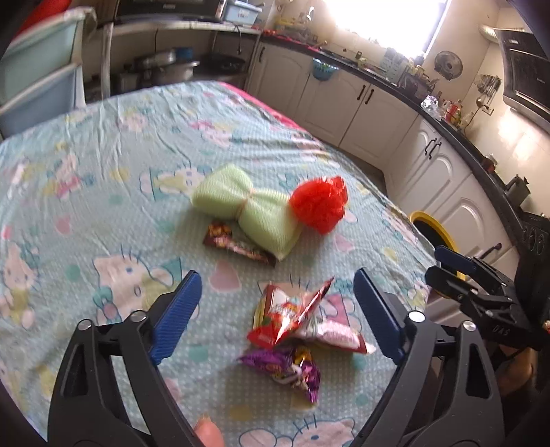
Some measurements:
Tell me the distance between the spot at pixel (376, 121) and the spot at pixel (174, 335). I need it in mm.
1621 millimeters
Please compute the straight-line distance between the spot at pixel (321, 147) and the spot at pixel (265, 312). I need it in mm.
371 millimeters
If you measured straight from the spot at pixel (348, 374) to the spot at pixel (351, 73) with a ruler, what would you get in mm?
1534 millimeters
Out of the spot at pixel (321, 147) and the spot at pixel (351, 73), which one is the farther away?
The spot at pixel (351, 73)
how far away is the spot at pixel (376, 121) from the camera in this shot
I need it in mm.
1283 millimeters
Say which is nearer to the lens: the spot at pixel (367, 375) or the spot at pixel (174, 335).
The spot at pixel (174, 335)
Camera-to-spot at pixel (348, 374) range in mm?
168 millimeters
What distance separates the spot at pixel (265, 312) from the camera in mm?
167 millimeters
